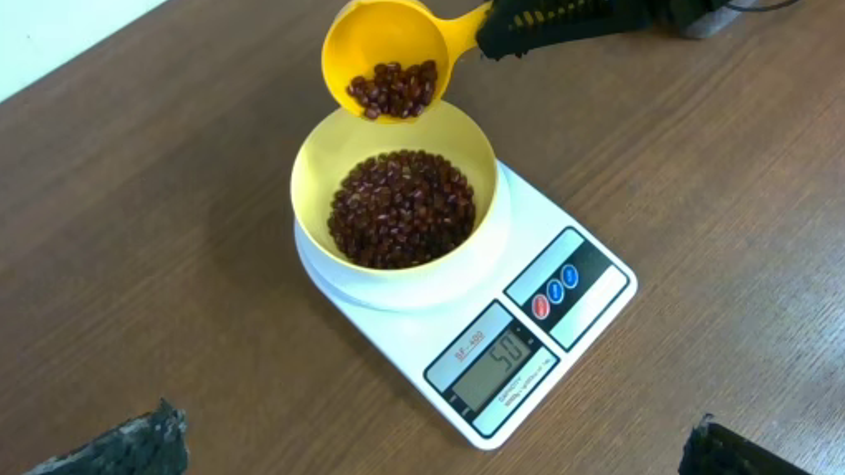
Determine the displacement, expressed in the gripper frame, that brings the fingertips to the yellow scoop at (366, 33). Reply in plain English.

The hand-frame displacement from the fingertips to the yellow scoop at (366, 33) is 0.04 metres to the left, 0.05 metres up and 0.22 metres forward.

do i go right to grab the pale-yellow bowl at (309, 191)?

no

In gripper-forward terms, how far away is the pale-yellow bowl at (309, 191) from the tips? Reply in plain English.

The pale-yellow bowl at (309, 191) lies ahead of the gripper tips, along the gripper axis, by 0.24 metres.

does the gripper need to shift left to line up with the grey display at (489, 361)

no

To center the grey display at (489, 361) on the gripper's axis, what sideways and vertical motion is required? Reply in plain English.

To line the gripper up with the grey display at (489, 361) in its own frame, it should move 0.03 metres to the right and 0.13 metres down.

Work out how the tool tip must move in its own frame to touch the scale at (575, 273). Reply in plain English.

The fingertips will meet the scale at (575, 273) after a gripper-frame move of 0.09 metres to the right, 0.09 metres down and 0.24 metres forward.

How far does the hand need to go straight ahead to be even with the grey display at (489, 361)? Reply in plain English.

Only counting the approach direction, the grey display at (489, 361) is forward of the fingertip plane by 0.20 metres.

